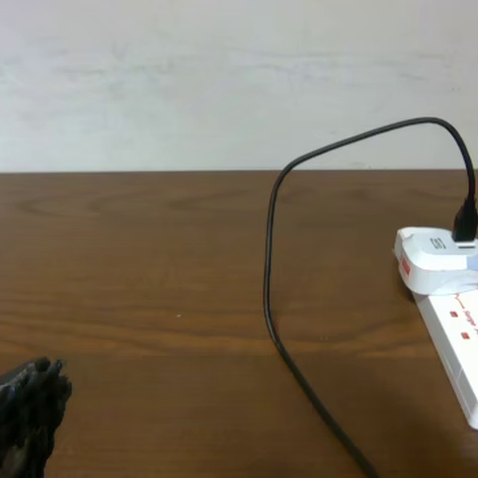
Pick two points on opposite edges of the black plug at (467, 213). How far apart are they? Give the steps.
True span ≈ 3.6 cm
Opposite edges: (462, 242), (470, 197)
Span in the image = √((470 − 462)² + (242 − 197)²) = 46 px
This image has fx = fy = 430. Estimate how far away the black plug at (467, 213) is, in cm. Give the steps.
Depth = focal length × true span ÷ span in the image = 430 × 3.6 ÷ 46 = 33.7 cm
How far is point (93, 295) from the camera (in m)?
0.39
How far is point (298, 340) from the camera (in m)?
0.33
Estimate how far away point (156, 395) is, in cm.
29.3
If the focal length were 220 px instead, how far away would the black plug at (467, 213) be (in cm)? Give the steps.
Depth = focal length × true span ÷ span in the image = 220 × 3.6 ÷ 46 = 17.2 cm
